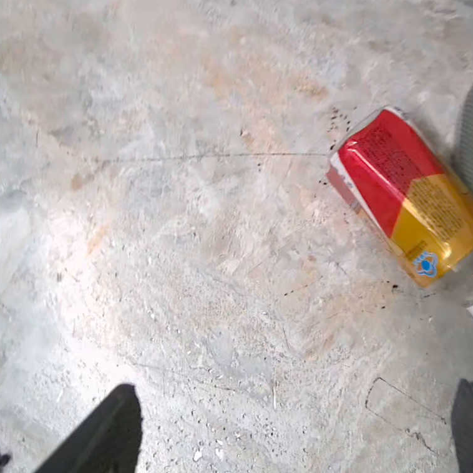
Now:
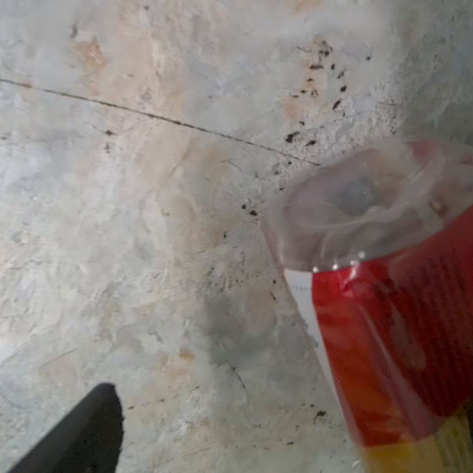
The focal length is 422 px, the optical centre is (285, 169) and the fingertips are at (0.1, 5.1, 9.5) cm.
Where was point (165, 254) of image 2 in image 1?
[291, 210]
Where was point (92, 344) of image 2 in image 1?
[268, 259]
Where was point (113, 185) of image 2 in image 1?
[264, 184]
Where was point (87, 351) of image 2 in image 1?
[267, 263]
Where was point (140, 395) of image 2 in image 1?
[295, 284]
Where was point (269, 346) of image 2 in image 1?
[353, 248]
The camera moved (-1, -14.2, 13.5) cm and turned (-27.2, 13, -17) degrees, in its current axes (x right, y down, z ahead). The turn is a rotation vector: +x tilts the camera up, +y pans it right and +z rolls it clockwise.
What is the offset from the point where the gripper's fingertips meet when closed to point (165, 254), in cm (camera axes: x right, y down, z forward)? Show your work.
Match in image 1: (291, 210)
Lens distortion: small
Corrected for the turn = (291, 210) rotated by (27.2, -13, 17) degrees = (209, -13)
Disparity in y = -13 - 254 = -267 px
Pixels from centre = -13 - 169 = -182 px
Depth = (focal length * move down - pixels from centre * move ahead) / disparity = (422 * (-14.2) - (-182) * 13.5) / (-267) = (-5992.4 - (-2457)) / (-267) = -3535.4 / (-267) = 13.2 cm
Right of the camera ~ -3.8 cm
Down from the camera ~ 2.5 cm
Offset = (right, down, depth) - fingertips = (-3.8, 2.5, 13.2) - (0.1, 5.1, 9.5) = (-3.9, -2.6, 3.7) cm
If I closed now, would that point be between the fingertips? no
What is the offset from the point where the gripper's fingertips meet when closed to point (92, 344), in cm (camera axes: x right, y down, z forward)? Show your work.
Match in image 1: (268, 259)
Lens distortion: small
Corrected for the turn = (268, 259) rotated by (27.2, -13, 17) degrees = (172, 31)
Disparity in y = 31 - 344 = -313 px
Pixels from centre = 31 - 169 = -138 px
Depth = (focal length * move down - pixels from centre * move ahead) / disparity = (422 * (-14.2) - (-138) * 13.5) / (-313) = (-5992.4 - (-1863)) / (-313) = -4129.4 / (-313) = 13.2 cm
Right of the camera ~ -6.1 cm
Down from the camera ~ 5.1 cm
Offset = (right, down, depth) - fingertips = (-6.1, 5.1, 13.2) - (0.1, 5.1, 9.5) = (-6.2, 0.0, 3.7) cm
If I closed now, would that point be between the fingertips? no
